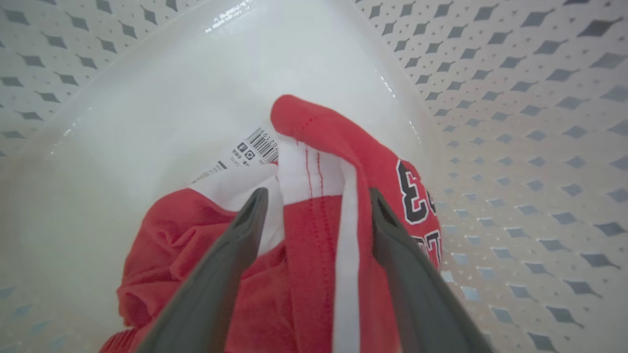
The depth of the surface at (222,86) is 15.8 cm.
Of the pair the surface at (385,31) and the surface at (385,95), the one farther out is the surface at (385,95).
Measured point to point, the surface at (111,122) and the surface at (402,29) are 18.5 cm apart.
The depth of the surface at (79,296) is 13.9 cm.
